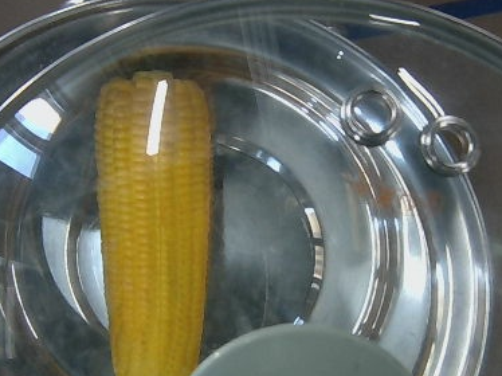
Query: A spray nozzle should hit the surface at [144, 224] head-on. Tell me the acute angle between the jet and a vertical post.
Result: About 4°
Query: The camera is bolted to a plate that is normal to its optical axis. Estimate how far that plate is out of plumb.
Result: About 81°
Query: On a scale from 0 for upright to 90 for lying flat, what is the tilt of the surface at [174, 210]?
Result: About 65°
